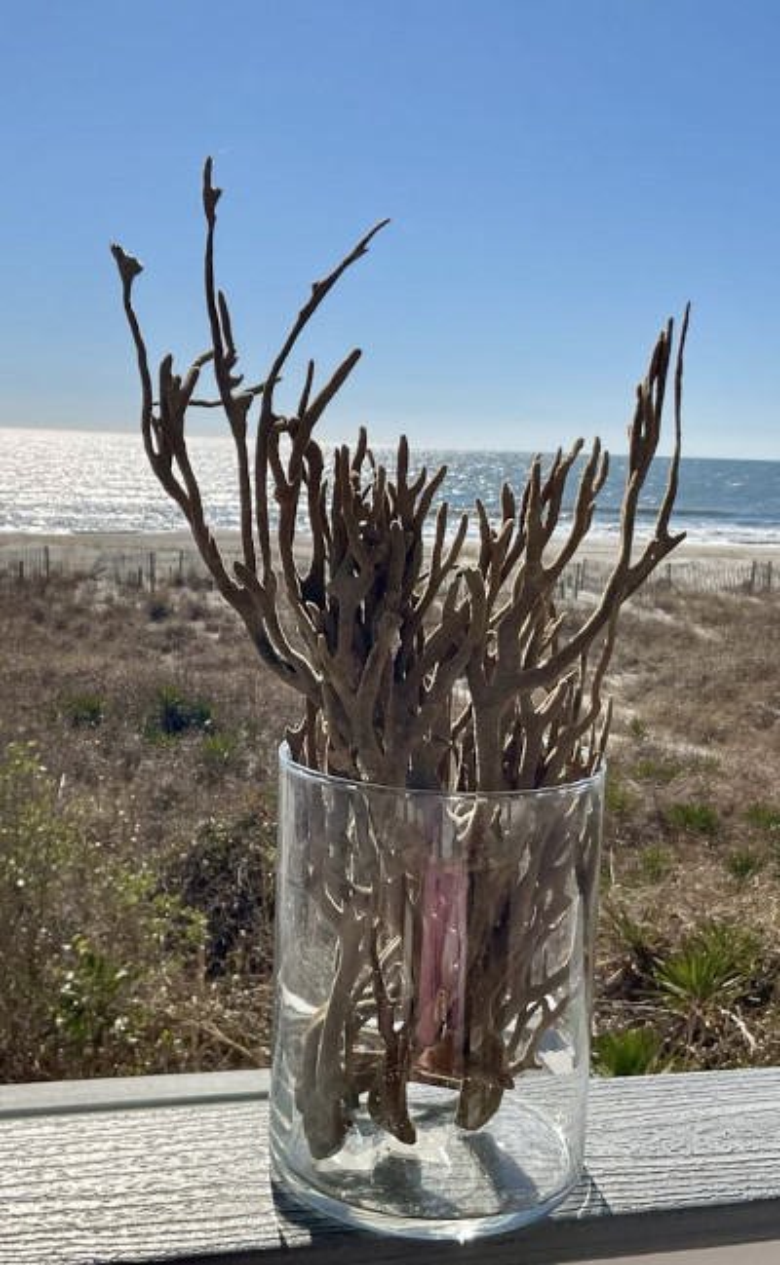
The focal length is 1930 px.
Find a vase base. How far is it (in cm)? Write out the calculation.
Location: (435, 1174)
Edge pixels: (279, 1182), (576, 1170)
Span in the image = sqrt((576 - 279)^2 + (1182 - 1170)^2) = 297 px
Physical span: about 14.0 cm
Depth = focal length * physical span / span in the image = 1930 * 14.0 / 297 = 91.0 cm
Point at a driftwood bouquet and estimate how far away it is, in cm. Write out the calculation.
Location: (416, 706)
Edge pixels: (346, 262), (478, 1127)
Span in the image = sqrt((478 - 346)^2 + (1127 - 262)^2) = 875 px
Physical span: about 40.6 cm
Depth = focal length * physical span / span in the image = 1930 * 40.6 / 875 = 89.6 cm
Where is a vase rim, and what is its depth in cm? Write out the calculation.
Location: (435, 794)
Edge pixels: (279, 763), (599, 782)
Span in the image = sqrt((599 - 279)^2 + (782 - 763)^2) = 321 px
Physical span: about 15.0 cm
Depth = focal length * physical span / span in the image = 1930 * 15.0 / 321 = 90.2 cm
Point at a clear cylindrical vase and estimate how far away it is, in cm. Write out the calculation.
Location: (431, 1002)
Edge pixels: (424, 1236), (435, 792)
Span in the image = sqrt((435 - 424)^2 + (1236 - 792)^2) = 444 px
Physical span: about 20.6 cm
Depth = focal length * physical span / span in the image = 1930 * 20.6 / 444 = 89.5 cm
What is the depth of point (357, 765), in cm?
90.5
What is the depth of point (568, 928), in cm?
90.5
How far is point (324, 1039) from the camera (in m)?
0.896
